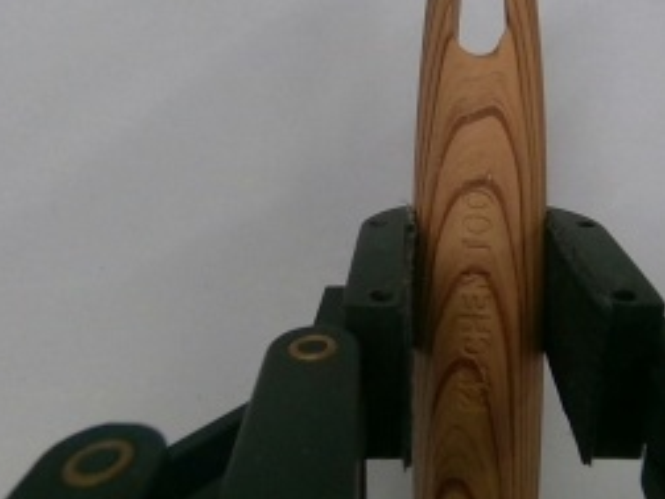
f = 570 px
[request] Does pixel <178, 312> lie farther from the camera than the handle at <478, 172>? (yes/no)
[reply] Yes
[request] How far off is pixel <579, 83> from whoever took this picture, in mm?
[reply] Approx. 139 mm
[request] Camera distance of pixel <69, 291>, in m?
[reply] Approx. 0.149 m
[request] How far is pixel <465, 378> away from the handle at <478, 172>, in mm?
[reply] Approx. 33 mm
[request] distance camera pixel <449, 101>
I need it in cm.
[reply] Approx. 9.2 cm
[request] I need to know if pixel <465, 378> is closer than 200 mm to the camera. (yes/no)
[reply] Yes
